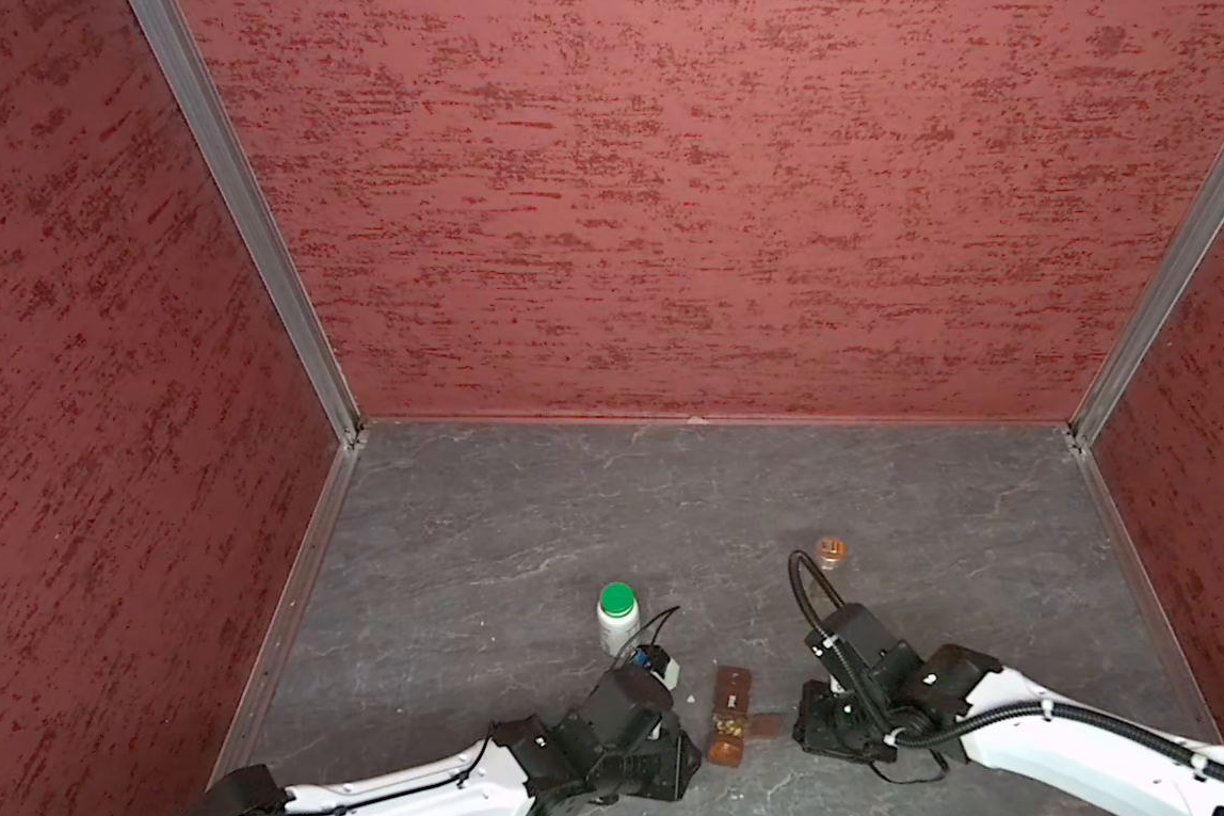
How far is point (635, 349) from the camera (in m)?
1.156
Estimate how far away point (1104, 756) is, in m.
0.504
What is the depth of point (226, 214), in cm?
95.8
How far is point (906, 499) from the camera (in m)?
1.149
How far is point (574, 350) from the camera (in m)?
1.163
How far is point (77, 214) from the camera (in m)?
0.717
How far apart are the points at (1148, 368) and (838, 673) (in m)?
0.766
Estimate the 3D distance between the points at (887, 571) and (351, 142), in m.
0.871
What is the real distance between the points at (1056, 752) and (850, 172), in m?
0.701
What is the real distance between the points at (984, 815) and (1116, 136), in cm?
79.8
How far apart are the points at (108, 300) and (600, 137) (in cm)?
54.1
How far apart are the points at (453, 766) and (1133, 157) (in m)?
1.000
